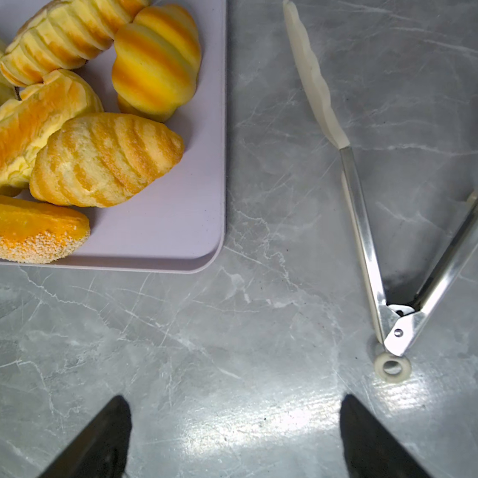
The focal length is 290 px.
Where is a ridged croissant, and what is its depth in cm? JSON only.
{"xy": [108, 153], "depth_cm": 21.5}
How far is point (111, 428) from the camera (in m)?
0.081
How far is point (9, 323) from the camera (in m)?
0.327
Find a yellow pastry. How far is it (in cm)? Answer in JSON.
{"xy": [157, 66], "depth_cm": 21.4}
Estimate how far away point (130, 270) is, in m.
0.260
